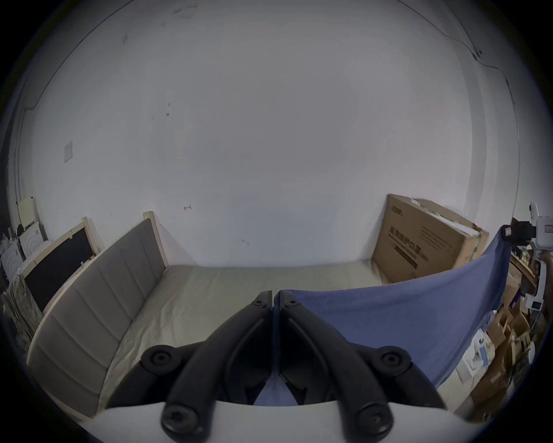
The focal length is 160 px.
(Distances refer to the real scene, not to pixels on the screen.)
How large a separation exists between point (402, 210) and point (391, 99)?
703 mm

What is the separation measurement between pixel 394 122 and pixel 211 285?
4.862ft

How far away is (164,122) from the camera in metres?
0.650

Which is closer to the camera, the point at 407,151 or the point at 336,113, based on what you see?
the point at 336,113

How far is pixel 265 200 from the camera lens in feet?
2.873

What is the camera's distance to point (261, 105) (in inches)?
26.79

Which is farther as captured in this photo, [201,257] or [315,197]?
[201,257]

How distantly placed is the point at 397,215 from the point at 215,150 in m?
1.114

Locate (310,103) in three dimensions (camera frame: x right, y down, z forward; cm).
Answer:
(17.1, -61.0, 68.5)

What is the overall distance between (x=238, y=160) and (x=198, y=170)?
0.745ft

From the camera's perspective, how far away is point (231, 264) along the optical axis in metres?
1.022

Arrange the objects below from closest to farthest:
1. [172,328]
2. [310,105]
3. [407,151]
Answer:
1. [172,328]
2. [310,105]
3. [407,151]

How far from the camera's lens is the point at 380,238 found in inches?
39.43

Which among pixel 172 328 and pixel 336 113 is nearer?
pixel 172 328

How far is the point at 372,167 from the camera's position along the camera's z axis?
835mm

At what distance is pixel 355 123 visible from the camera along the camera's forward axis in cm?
73.1

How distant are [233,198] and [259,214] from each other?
168 millimetres

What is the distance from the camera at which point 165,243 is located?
93.1 centimetres

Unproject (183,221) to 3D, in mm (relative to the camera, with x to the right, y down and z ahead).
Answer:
(-566, -3, 886)

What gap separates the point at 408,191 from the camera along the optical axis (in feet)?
2.975

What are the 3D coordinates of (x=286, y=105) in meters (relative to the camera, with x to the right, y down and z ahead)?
(0.047, -0.587, 0.687)

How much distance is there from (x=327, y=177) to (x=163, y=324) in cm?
112.1

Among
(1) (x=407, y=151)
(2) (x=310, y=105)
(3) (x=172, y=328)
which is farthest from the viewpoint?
(1) (x=407, y=151)
